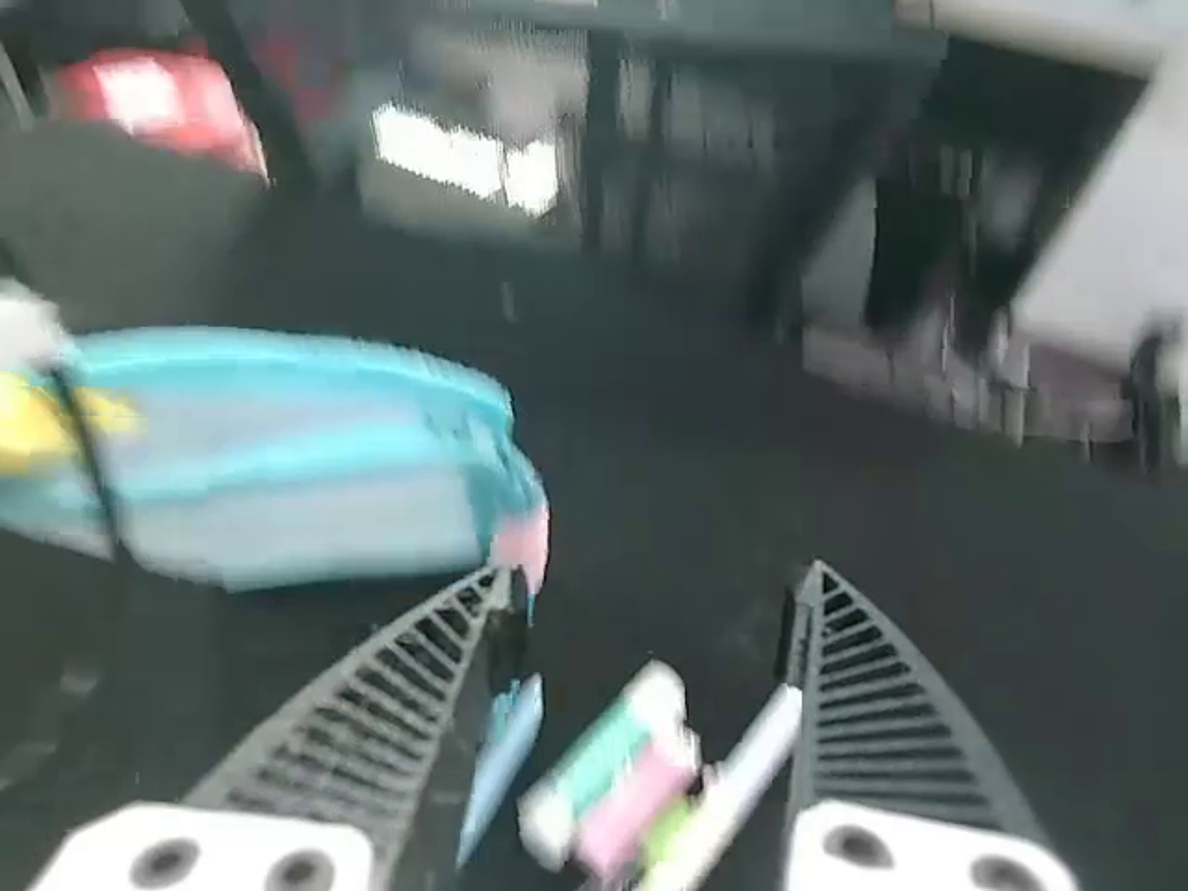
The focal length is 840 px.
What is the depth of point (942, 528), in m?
0.419
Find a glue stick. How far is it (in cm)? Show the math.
Pixel: (650, 706)
Edge pixels: (528, 848), (674, 673)
Apparent span = sqrt((674 - 528)^2 + (848 - 673)^2) = 228 px
Real span: about 9.0 cm
Depth = focal length * real span / apparent span = 840 * 9.0 / 228 = 33.2 cm
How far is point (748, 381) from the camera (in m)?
0.481
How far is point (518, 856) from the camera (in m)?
0.308
